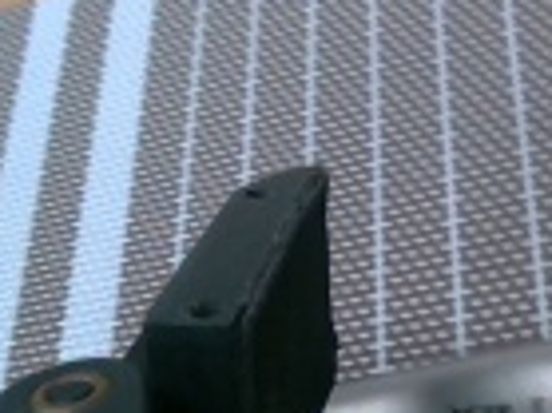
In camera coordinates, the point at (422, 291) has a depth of 13.2 centimetres.
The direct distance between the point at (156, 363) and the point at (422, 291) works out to 6.5 centimetres.
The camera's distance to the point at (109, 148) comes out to 17.9 centimetres.
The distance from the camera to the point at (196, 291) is 7.9 centimetres.
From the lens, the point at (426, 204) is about 13.8 centimetres away.
